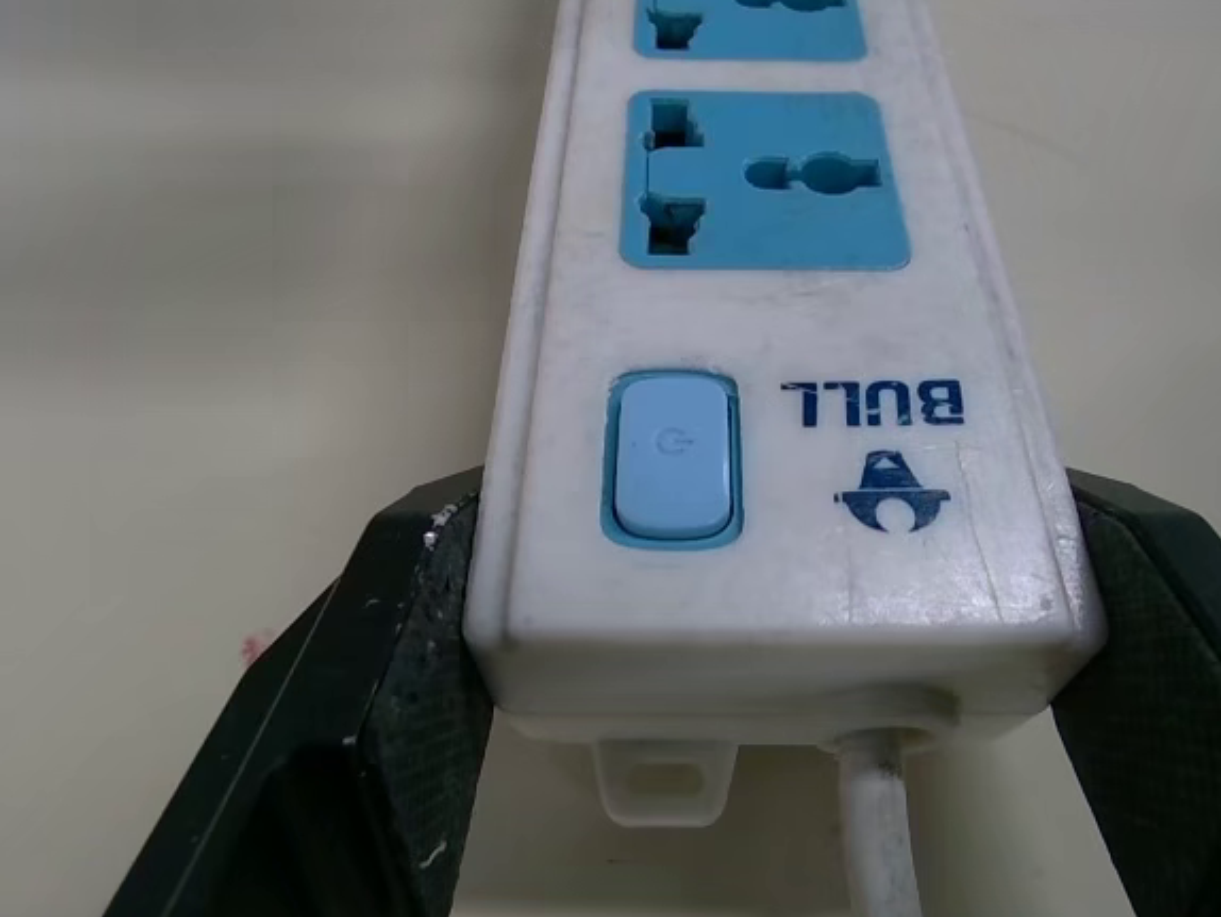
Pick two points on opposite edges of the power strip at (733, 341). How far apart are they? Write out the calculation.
Actual size ≈ 5.8 cm
Endpoints: (496, 412), (998, 263)
Size in the image = √((998 - 496)² + (412 - 263)²) = 524 px
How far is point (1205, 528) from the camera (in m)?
0.071
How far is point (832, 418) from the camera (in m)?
0.083
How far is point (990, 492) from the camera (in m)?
0.078
